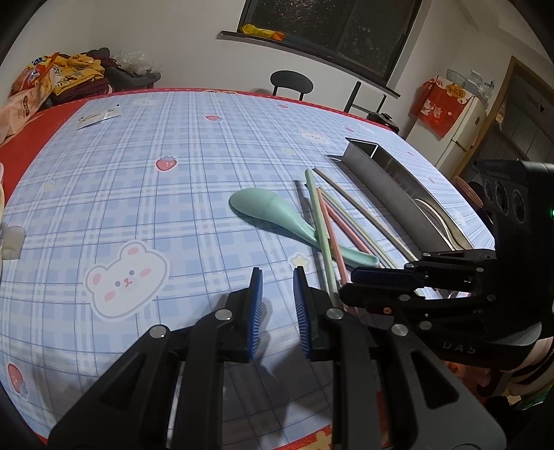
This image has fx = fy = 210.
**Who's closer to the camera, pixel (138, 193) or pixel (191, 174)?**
pixel (138, 193)

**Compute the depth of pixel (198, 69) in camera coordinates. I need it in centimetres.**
around 90 centimetres

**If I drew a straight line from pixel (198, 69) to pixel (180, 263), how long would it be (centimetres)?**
around 121 centimetres

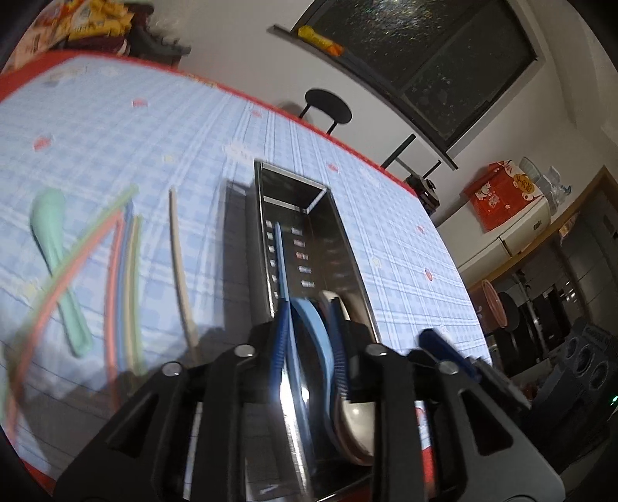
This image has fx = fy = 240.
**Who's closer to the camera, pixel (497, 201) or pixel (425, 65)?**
pixel (425, 65)

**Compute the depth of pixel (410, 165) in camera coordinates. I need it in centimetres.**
around 148 centimetres

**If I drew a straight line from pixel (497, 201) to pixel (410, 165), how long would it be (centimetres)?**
around 76 centimetres

